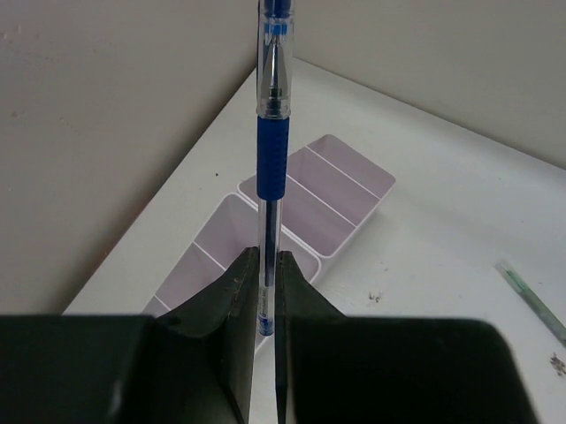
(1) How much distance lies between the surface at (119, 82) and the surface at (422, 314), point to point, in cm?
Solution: Around 38.1 centimetres, point to point.
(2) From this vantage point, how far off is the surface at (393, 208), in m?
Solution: The camera is 0.427 metres from the surface at (393, 208).
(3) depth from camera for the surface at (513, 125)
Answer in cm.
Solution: It's 45.1 centimetres away.
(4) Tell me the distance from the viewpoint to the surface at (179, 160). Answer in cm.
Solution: 46.1 centimetres.
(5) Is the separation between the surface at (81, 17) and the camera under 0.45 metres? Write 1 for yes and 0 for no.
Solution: 1
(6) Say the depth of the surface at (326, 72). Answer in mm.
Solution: About 519 millimetres.
